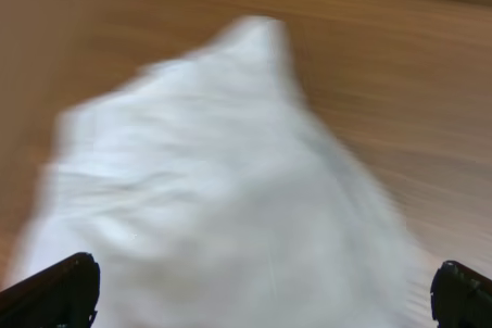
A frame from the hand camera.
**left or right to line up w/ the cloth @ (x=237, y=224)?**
left

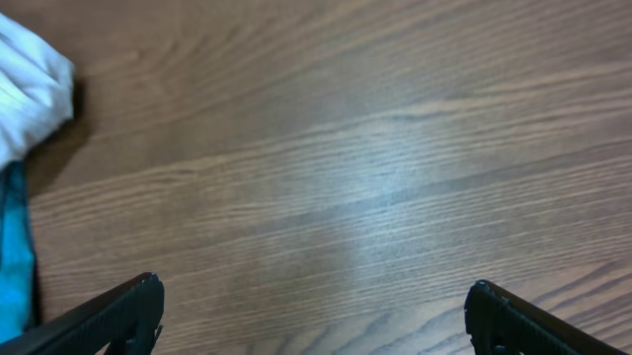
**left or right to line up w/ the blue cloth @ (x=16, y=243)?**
left

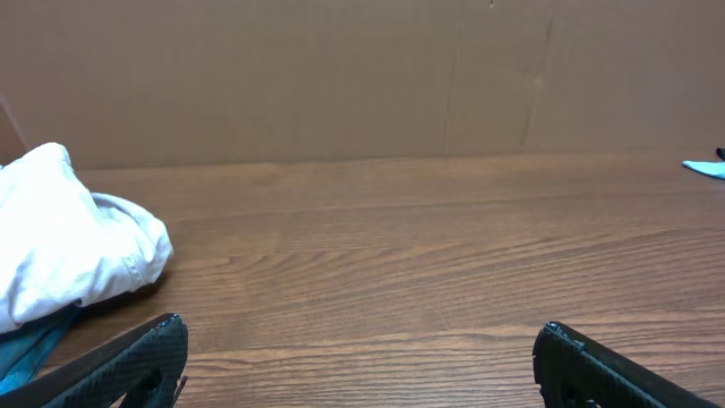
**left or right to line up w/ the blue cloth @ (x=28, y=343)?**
left

